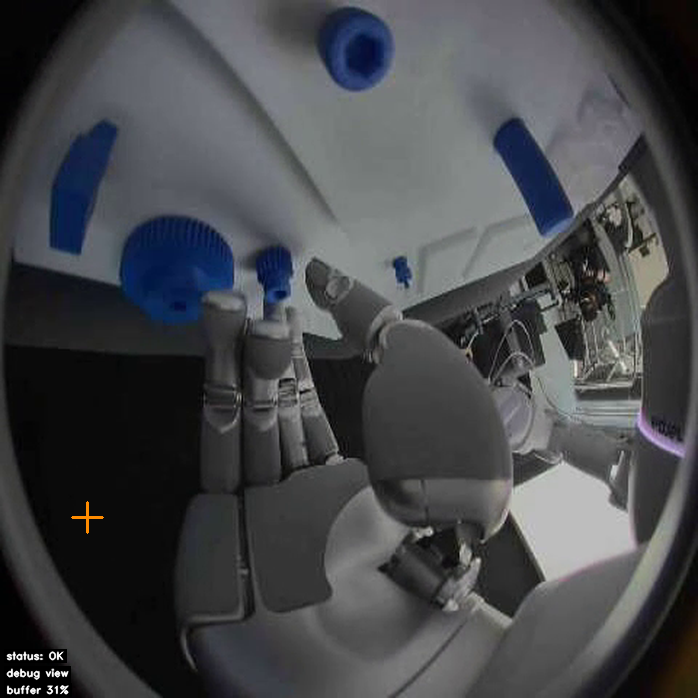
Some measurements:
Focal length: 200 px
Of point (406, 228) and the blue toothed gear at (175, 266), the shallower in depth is the blue toothed gear at (175, 266).
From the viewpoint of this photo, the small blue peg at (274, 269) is 3.8 inches away.
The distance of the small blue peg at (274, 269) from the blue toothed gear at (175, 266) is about 1.9 inches.
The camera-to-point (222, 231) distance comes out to 3.0 inches.
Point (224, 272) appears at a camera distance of 3.3 inches.
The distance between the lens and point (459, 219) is 4.5 inches.
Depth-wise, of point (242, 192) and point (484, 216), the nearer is point (242, 192).
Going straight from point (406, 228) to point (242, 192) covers 3.9 inches.
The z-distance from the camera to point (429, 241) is 5.5 inches.
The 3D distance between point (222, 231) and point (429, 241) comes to 5.6 inches.
